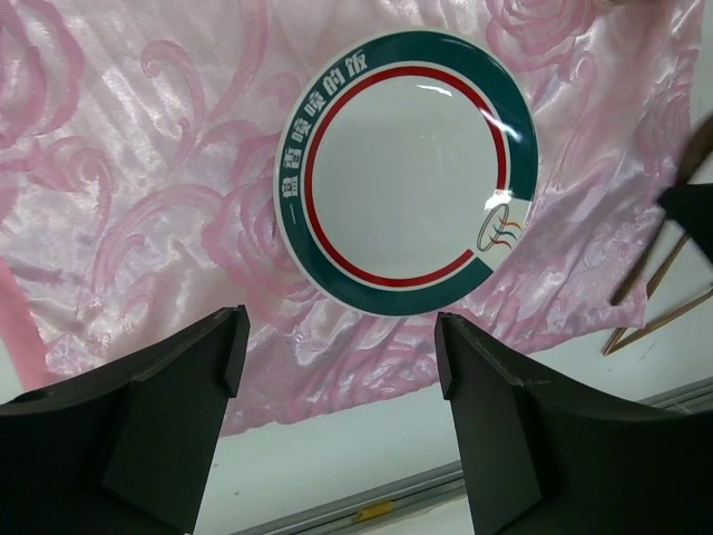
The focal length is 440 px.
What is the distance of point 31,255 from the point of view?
258 mm

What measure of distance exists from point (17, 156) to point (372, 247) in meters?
0.223

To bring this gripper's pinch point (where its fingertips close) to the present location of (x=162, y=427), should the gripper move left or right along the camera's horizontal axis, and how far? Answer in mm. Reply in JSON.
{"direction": "left", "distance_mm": 36}

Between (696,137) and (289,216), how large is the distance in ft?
1.234

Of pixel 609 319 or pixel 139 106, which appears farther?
pixel 609 319

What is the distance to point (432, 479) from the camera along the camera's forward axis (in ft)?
1.493

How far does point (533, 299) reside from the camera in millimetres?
399

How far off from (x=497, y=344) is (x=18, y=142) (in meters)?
0.271

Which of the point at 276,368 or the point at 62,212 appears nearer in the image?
the point at 62,212

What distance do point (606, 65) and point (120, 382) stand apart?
15.39 inches

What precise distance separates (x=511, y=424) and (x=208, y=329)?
8.3 centimetres

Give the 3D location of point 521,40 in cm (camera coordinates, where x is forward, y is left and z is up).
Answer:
(30.6, -11.7, 16.3)

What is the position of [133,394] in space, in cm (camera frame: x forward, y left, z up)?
(8.2, 4.2, -2.3)

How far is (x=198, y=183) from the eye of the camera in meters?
0.275

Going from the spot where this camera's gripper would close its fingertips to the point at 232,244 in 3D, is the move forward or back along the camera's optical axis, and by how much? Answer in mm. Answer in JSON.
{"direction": "forward", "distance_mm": 143}

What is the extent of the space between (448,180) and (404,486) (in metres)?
0.311

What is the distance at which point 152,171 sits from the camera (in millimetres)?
265

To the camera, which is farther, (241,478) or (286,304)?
(241,478)

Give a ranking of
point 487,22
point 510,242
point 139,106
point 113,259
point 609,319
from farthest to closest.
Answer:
point 609,319, point 510,242, point 487,22, point 113,259, point 139,106

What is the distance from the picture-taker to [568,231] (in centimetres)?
37.6

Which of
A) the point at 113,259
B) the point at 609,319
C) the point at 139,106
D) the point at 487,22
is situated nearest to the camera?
the point at 139,106

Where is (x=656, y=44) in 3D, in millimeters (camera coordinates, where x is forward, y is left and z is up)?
(337, -234, 177)

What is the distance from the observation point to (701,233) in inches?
10.54

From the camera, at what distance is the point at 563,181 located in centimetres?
34.7

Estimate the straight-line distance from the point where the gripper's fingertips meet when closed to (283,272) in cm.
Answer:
15.9

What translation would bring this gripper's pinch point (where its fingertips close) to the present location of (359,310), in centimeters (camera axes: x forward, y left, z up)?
(17.4, -0.8, -1.2)

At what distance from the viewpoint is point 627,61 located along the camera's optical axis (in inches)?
13.28
